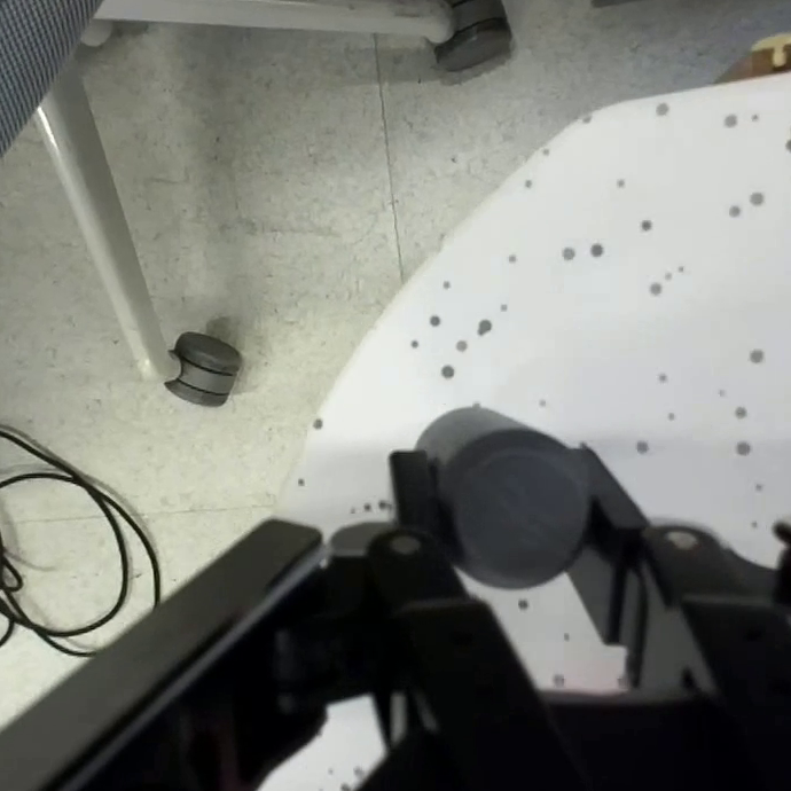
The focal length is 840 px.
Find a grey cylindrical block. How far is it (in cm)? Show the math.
Pixel: (513, 474)
Edges: (447, 512), (585, 469)
Span in pixels = √((585 − 447)² + (512 − 469)²) = 145 px
Actual span ≈ 2.5 cm
Distance from the camera = focal length × actual span ÷ span in pixels = 840 × 2.5 ÷ 145 = 14.5 cm
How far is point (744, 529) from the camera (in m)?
0.198
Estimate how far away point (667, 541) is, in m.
0.128
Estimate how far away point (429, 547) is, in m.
0.125
